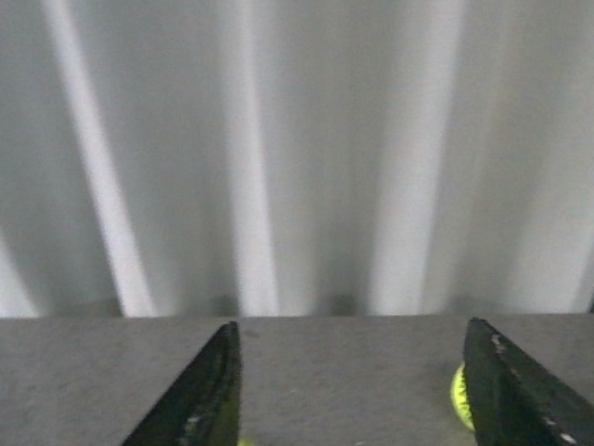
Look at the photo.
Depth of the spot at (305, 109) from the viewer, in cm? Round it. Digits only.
51
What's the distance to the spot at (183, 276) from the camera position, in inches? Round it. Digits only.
25
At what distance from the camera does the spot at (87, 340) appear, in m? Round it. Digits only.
0.62
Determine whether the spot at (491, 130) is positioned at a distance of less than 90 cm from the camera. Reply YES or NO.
YES
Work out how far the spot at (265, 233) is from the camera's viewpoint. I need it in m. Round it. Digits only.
0.57
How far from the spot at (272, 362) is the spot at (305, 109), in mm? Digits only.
261
